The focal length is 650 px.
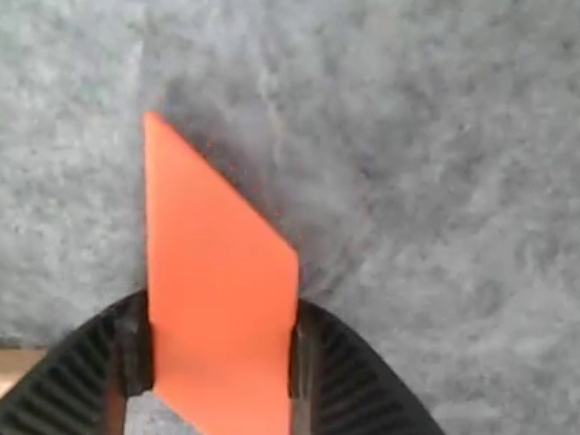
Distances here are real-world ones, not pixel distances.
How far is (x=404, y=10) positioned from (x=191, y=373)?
0.074 meters

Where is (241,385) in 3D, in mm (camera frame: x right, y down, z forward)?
(-9, 31, 122)

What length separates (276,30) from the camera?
0.109 meters

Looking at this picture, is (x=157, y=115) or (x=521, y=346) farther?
(x=521, y=346)

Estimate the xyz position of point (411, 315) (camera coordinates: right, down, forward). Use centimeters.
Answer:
(2.4, 1.9, 13.1)

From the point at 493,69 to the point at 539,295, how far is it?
45 mm

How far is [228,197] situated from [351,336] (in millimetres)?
32

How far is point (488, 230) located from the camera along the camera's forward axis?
12.7cm

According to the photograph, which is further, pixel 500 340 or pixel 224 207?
pixel 500 340

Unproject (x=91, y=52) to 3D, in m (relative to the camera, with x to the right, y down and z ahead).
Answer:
(-0.033, -0.028, 0.107)

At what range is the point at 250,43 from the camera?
0.110 m

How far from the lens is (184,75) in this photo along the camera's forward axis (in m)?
0.110

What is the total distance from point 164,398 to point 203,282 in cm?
2.6

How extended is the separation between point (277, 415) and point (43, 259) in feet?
0.175

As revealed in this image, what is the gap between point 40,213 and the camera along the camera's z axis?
0.116 m

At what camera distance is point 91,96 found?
109mm

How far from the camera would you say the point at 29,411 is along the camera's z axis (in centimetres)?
9.1

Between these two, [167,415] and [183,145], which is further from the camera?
[167,415]

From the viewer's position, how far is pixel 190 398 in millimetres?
122

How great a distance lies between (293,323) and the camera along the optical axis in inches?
4.62

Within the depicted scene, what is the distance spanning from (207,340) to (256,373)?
11 millimetres
